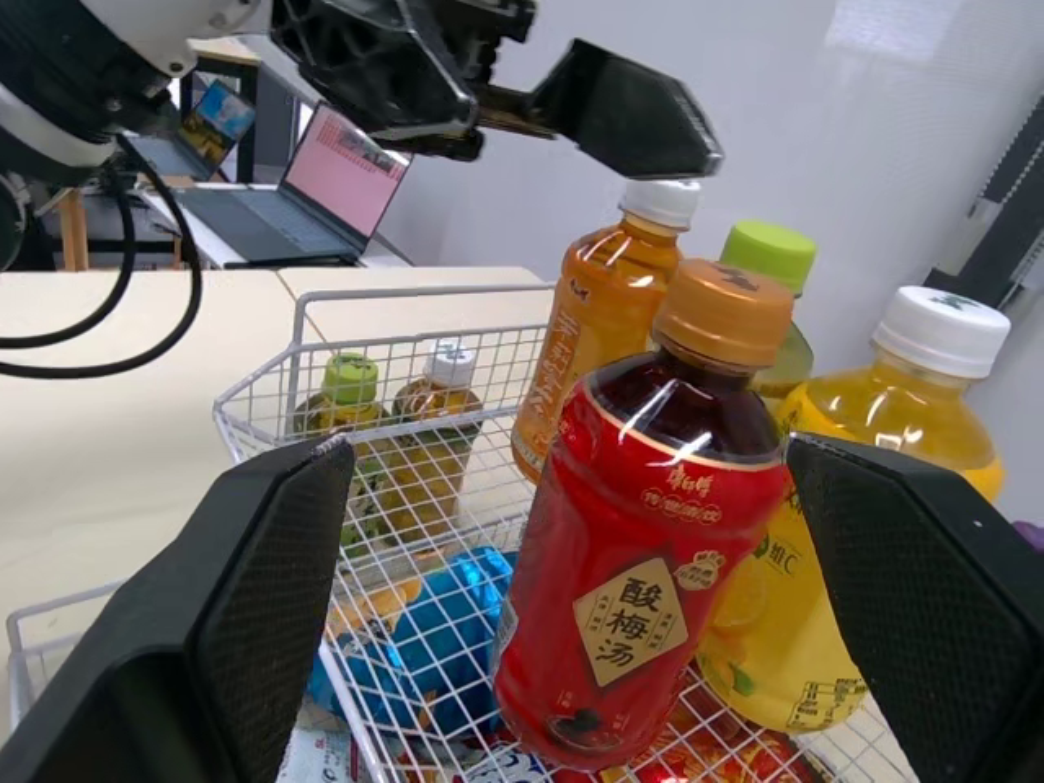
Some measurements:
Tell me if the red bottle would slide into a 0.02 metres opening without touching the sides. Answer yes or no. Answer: no
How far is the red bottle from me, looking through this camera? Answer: Close to 0.143 metres.
